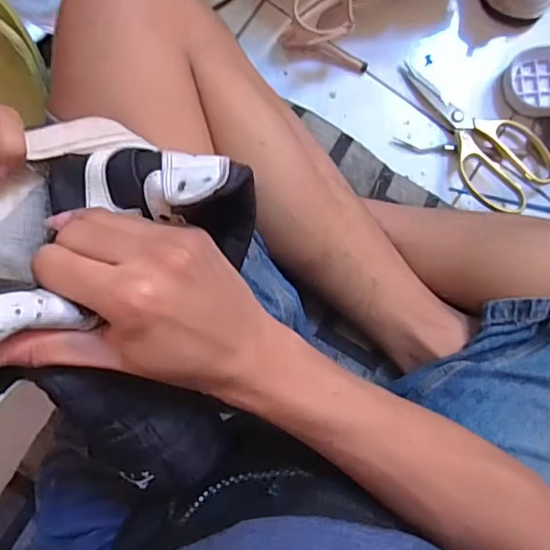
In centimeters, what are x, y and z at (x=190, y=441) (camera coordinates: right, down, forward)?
(-4.8, 9.8, 31.4)

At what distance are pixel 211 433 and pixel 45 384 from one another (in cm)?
10.2

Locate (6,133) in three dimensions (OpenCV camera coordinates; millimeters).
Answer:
(-140, -75, 298)

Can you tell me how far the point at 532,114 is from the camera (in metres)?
0.559

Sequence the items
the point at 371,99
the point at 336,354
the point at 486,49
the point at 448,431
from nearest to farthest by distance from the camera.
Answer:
the point at 448,431 < the point at 336,354 < the point at 371,99 < the point at 486,49

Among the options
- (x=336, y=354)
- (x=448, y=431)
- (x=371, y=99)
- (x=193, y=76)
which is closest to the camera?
(x=448, y=431)

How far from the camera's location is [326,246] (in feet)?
1.460

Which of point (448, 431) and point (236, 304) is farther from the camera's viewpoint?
point (448, 431)

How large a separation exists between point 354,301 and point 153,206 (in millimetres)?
233

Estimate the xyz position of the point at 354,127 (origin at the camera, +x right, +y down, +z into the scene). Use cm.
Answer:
(9.1, -16.4, 57.4)

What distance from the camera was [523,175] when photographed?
551 mm

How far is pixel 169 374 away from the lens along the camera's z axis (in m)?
0.269

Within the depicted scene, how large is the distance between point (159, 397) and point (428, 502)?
6.78 inches

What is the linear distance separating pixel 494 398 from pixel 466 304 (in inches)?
3.68

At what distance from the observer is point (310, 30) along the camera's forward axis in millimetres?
531

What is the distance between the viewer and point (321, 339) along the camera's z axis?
51.6 cm

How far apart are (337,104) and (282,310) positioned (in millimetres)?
264

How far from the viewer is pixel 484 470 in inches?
12.14

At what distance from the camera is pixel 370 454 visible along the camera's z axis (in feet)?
0.960

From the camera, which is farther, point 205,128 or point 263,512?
point 205,128

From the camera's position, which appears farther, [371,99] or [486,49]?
[486,49]

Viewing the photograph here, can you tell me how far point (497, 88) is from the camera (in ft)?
1.884

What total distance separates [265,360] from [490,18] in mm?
514
